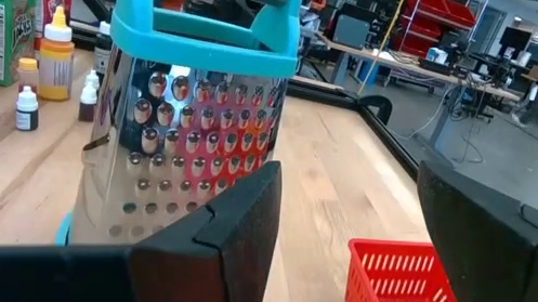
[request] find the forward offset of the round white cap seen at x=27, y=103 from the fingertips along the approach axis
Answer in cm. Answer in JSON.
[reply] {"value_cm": 25.6}
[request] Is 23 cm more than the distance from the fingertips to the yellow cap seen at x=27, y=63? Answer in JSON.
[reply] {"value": false}
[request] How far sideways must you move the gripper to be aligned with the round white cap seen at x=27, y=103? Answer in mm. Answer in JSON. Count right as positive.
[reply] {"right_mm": -320}
